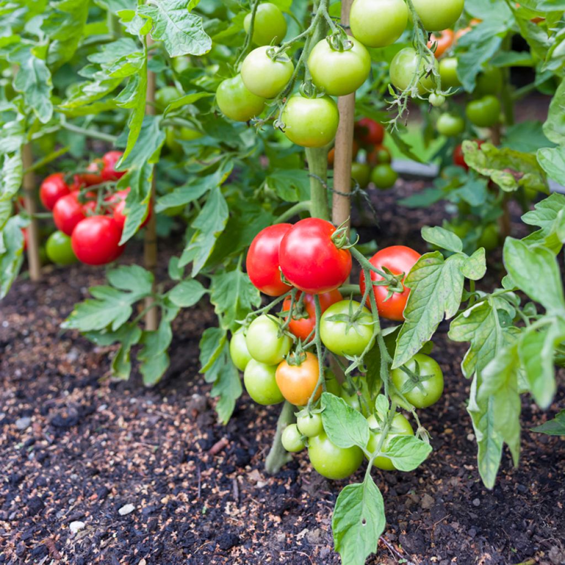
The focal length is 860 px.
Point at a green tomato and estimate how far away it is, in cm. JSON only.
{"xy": [339, 68], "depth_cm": 71.7}
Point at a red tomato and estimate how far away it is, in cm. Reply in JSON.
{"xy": [313, 257], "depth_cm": 75.2}
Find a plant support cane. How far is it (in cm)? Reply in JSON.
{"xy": [152, 220], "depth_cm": 114.8}
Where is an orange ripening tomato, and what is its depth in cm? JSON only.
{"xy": [299, 380], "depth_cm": 80.0}
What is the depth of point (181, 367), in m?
1.151
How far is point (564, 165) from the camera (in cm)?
74.9
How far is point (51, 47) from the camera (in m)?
1.038
